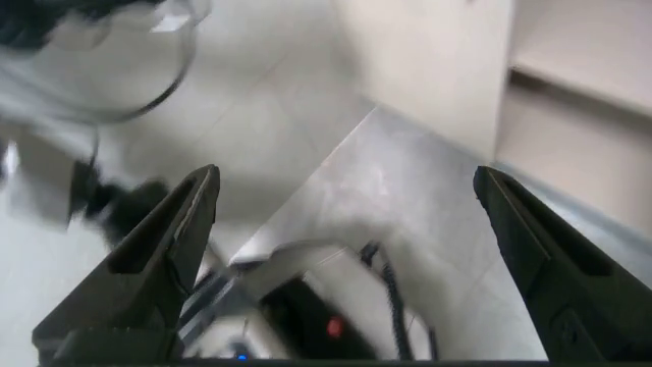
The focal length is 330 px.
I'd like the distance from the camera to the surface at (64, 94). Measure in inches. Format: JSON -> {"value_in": 22}
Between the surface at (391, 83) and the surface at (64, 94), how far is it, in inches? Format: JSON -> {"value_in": 24}
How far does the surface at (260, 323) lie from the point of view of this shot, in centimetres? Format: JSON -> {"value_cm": 58}
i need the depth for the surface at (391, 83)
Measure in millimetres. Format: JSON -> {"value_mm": 694}
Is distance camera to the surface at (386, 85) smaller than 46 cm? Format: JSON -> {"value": false}
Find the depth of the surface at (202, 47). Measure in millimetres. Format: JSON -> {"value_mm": 613}
